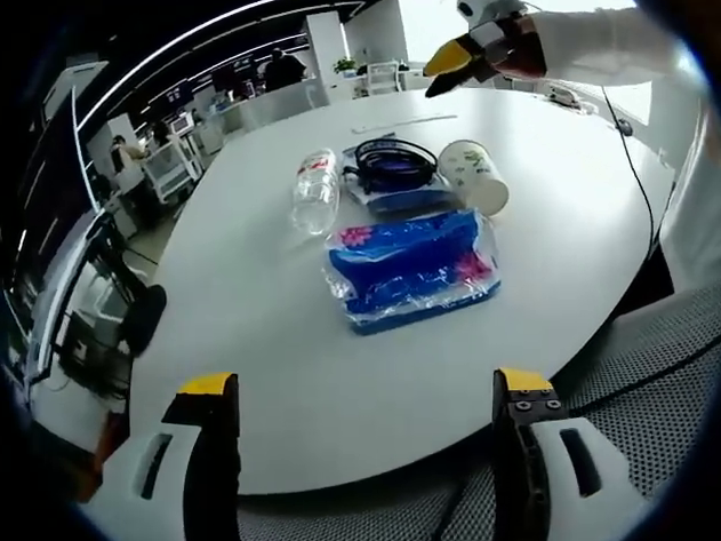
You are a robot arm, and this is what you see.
Query: Which is farther from the spot the photo was taken from, the blue tissue pack at x=415, y=268 or the long white strip at x=403, y=121?
Result: long white strip
Query: How far is the flat blue packet at x=402, y=203 from where the picture was taken? Report lengths in centimetres. No need to be exact. Number only.
Result: 25
Query: The tipped paper cup at x=473, y=176 closer than 50 cm to the lens?
Result: Yes
Query: Give me the depth of the round white table at x=256, y=341. Report lengths in centimetres. No need to be exact. Number only.
Result: 19
Query: Depth ordering question: the spot at pixel x=235, y=84 in front of the spot at pixel x=403, y=176 relative to the camera?
Result: No
Query: What is the depth value of the spot at pixel x=485, y=426? Report lengths in centimetres. No need to be exact. Number only.
Result: 12
Query: What's the depth to the spot at pixel x=159, y=280? Report lengths in centimetres. No need to be exact. Number only.
Result: 28
Query: Please compare the spot at pixel x=512, y=166 and the spot at pixel x=311, y=384 and say which is nearer to the camera.
Result: spot at pixel x=311, y=384
